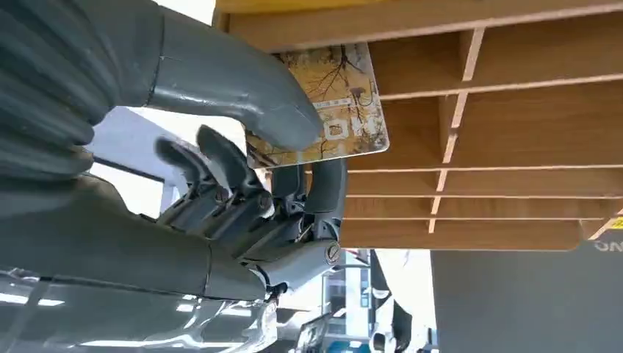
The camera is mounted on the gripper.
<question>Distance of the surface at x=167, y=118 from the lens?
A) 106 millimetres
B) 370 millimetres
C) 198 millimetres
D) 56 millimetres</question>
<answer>B)</answer>
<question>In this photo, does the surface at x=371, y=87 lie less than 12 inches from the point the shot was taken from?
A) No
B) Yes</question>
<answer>B)</answer>
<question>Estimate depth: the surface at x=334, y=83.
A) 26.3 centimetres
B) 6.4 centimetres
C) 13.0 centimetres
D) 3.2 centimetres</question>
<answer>C)</answer>
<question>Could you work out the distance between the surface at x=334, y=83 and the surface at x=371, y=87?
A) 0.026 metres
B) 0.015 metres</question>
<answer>B)</answer>
